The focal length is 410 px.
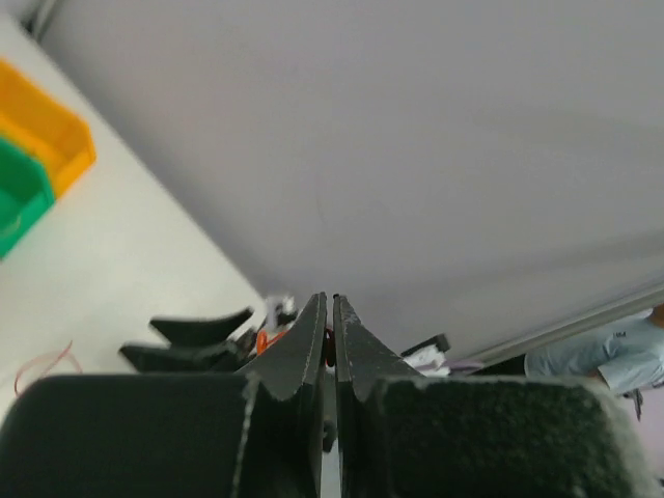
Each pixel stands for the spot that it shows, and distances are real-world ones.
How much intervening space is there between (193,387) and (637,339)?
195.2 cm

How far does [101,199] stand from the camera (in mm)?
672

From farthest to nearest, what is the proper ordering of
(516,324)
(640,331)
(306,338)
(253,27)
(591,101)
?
(640,331), (516,324), (253,27), (591,101), (306,338)

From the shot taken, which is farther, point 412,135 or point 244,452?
point 412,135

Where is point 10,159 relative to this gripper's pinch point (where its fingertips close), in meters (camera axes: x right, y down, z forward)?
(-0.411, -0.140, 0.364)

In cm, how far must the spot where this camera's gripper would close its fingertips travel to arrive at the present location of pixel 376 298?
70.9

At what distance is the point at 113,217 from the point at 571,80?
738mm

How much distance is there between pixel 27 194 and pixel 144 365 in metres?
0.323

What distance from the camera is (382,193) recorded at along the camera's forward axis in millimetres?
736

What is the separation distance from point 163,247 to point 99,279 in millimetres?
139

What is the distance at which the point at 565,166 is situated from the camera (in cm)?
63.3

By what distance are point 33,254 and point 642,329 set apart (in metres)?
1.933

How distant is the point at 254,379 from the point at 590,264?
803 millimetres

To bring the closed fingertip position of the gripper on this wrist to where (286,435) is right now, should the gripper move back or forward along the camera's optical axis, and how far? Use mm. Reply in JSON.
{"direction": "back", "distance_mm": 99}

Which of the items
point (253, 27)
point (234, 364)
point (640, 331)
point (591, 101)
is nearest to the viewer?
point (234, 364)

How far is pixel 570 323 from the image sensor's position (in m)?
0.742

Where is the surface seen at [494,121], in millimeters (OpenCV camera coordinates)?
(249, -208, 631)

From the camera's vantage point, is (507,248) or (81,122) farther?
(507,248)

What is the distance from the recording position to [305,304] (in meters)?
0.902

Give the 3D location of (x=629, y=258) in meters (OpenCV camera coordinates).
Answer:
(0.497, 0.005, 0.679)

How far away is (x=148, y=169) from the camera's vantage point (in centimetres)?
83.1

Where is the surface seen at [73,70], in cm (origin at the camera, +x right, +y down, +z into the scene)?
(-49.9, -35.4, 76.8)

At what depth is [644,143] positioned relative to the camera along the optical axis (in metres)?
0.592

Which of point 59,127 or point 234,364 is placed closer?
point 234,364

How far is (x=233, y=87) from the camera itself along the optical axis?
2.338 ft

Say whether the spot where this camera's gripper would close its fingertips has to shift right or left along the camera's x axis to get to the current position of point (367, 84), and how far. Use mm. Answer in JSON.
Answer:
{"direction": "right", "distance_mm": 55}

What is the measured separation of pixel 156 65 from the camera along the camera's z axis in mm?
727
